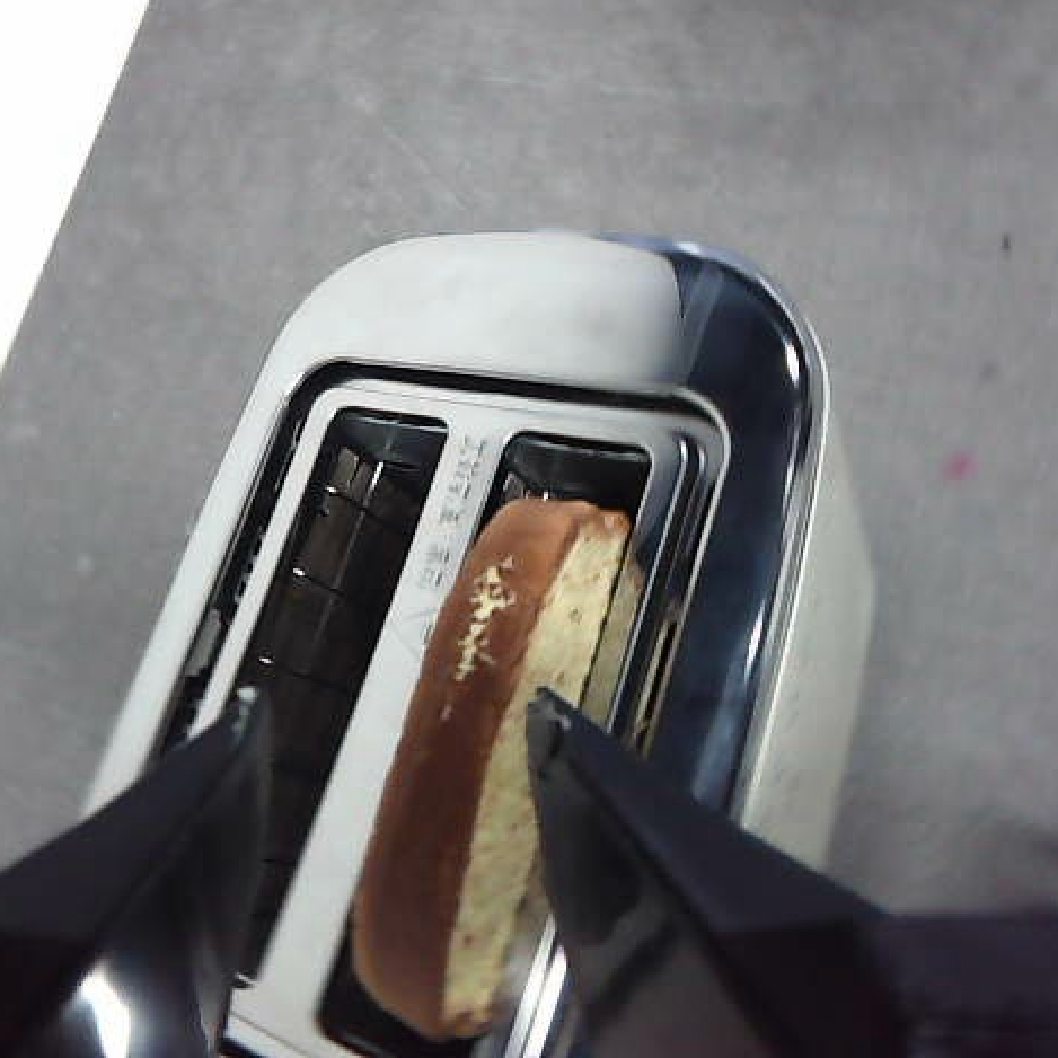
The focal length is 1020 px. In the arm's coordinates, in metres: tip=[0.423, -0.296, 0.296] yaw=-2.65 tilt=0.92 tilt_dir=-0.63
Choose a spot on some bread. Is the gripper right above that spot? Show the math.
Bread: pixel (501, 743)
Where the gripper would land: (816, 895)
Offset right in the image ≈ -0.008 m
Offset up in the image ≈ 0.008 m
Image right, in the arm's axes = (cos(yaw), sin(yaw)) = (cos(-2.65), sin(-2.65)) = (-0.882, -0.472)
Image up, in the arm's axes = (-sin(yaw), cos(yaw)) = (0.472, -0.882)
Move = offset right * image right + offset up * image up = -0.008 * (-0.882, -0.472) + 0.008 * (0.472, -0.882) = (0.011, -0.003) m
New position = tip + move = (0.423, -0.296) + (0.011, -0.003) = (0.434, -0.299) m
Length of the move = sqrt(0.011^2 + (-0.003)^2) = 0.011 m
Lined up (within 0.02 m)? 0.011 < 0.02, so yes
